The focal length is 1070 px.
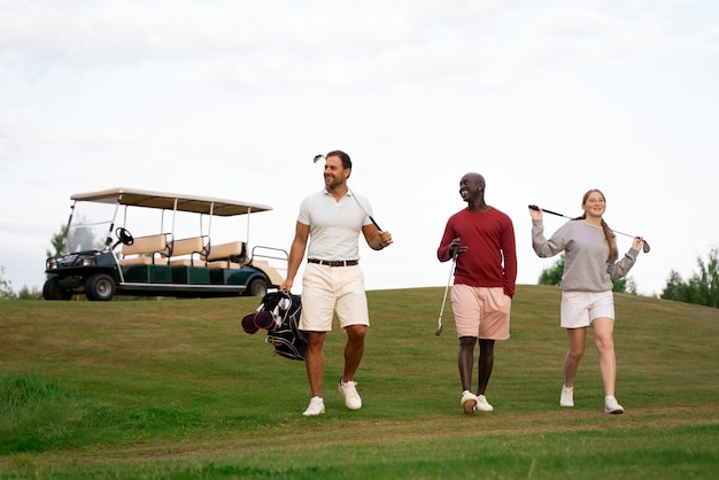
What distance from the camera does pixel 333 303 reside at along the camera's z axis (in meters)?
10.1

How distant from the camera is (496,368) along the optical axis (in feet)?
53.5

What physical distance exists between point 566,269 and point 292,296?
2780 millimetres

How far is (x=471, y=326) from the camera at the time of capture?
10125 mm

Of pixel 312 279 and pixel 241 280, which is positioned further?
pixel 241 280

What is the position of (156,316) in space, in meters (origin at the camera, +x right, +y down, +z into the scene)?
(-3.84, 1.45, 20.25)

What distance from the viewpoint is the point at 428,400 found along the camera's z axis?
11.8m

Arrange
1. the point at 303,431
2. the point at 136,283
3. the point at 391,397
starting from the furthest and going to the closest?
the point at 136,283 > the point at 391,397 > the point at 303,431

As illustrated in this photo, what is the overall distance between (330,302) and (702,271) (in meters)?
35.0

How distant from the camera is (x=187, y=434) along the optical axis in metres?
9.59

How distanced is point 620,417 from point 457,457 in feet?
13.2

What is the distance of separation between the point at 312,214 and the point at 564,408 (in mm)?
3355

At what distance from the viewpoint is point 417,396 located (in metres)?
12.2

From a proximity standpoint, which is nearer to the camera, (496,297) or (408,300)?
(496,297)

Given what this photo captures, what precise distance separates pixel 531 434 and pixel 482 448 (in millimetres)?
1371

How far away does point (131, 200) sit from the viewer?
2436 centimetres

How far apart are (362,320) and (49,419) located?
3197 mm

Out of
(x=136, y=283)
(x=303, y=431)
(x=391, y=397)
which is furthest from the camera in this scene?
(x=136, y=283)

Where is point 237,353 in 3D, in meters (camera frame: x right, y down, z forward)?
(-1.89, 1.75, 16.55)

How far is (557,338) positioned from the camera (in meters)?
20.8

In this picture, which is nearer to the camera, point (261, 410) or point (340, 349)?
point (261, 410)

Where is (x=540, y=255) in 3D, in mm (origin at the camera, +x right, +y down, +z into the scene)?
(1774, 152, 10492)

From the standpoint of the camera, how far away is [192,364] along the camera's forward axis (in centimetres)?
1531
